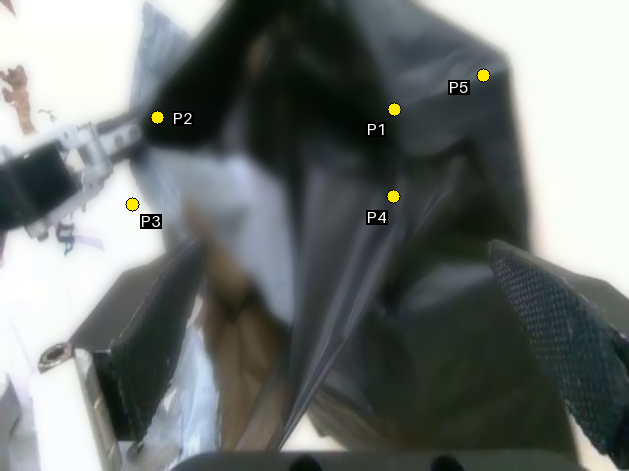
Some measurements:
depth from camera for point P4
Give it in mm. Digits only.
279

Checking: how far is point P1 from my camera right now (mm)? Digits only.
268

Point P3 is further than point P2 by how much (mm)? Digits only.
299

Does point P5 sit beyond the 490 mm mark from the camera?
No.

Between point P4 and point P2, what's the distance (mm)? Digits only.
201

